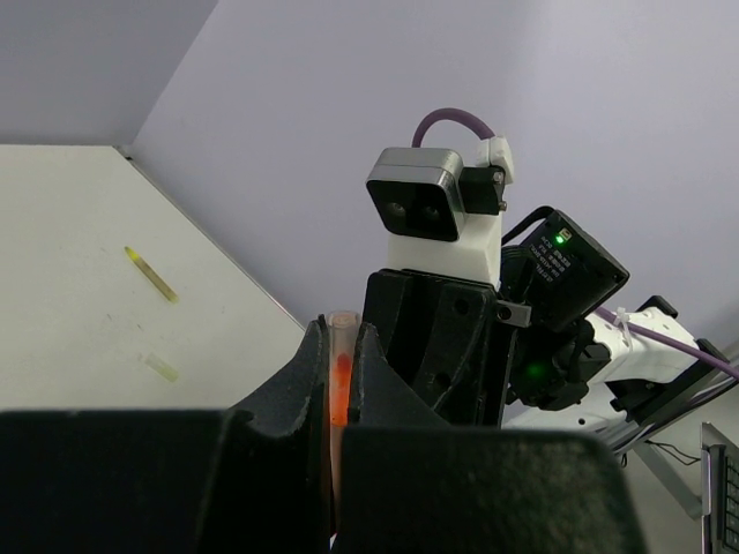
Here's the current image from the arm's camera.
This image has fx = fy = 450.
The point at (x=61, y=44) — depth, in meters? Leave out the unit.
0.585

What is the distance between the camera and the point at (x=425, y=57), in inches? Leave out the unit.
28.0

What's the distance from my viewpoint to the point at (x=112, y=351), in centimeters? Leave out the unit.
50.4

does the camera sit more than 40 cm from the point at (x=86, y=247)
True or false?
true

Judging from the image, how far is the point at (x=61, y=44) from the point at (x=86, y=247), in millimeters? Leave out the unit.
268

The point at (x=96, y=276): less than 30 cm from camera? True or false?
false

